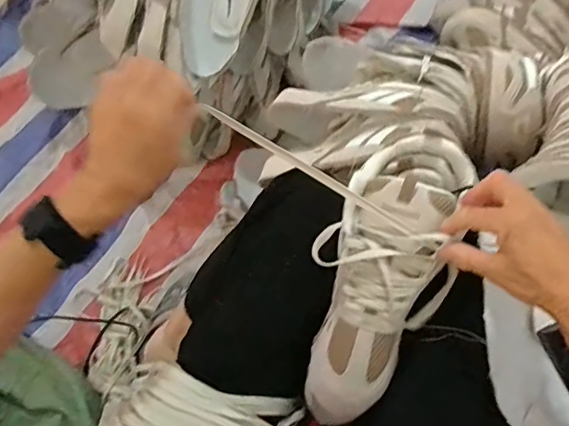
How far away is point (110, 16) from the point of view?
67.3 cm

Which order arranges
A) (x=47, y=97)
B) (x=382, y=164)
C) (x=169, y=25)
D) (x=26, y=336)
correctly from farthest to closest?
(x=47, y=97) > (x=26, y=336) > (x=169, y=25) > (x=382, y=164)

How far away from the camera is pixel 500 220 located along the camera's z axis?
359 mm

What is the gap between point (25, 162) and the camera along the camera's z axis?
0.894m

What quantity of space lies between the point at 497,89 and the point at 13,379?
783 mm

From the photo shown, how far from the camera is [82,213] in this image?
0.365m

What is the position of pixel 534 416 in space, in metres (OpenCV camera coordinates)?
(0.229, 0.186, 0.439)

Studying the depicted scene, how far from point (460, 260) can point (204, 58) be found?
20.83 inches

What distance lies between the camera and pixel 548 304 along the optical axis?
32.8 centimetres

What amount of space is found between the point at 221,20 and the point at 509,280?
586 millimetres

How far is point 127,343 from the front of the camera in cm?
76.2

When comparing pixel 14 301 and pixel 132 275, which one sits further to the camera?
pixel 132 275

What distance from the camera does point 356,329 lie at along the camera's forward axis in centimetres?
42.3

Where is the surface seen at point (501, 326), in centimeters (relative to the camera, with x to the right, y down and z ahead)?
(19.9, 10.4, 44.2)

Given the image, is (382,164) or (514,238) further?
(382,164)

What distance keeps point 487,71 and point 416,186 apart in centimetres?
25.5

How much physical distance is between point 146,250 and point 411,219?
53.7 centimetres

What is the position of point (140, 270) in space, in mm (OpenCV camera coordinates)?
(-237, 95, 817)

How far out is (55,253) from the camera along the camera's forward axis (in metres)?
0.364

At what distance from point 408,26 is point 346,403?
0.726 m

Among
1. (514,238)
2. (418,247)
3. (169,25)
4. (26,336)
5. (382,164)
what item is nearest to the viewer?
(514,238)

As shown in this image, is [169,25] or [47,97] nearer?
[169,25]

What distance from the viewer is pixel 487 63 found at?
0.588 metres
